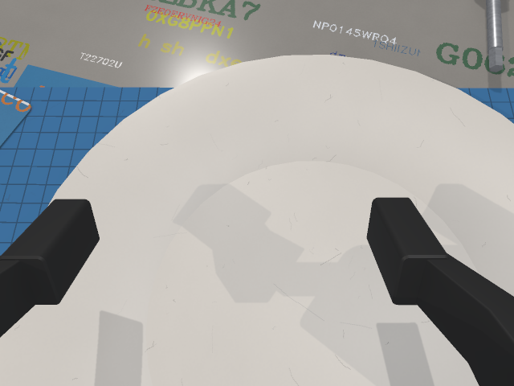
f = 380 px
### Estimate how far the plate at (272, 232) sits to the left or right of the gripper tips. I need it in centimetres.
Right 1.4cm.

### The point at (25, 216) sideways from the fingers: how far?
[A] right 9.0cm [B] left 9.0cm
[B] left 9.0cm

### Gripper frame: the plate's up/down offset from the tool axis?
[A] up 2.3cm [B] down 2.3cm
[B] down 2.3cm

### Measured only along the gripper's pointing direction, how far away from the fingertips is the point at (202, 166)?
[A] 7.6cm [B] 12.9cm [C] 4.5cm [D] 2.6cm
[C] 4.5cm

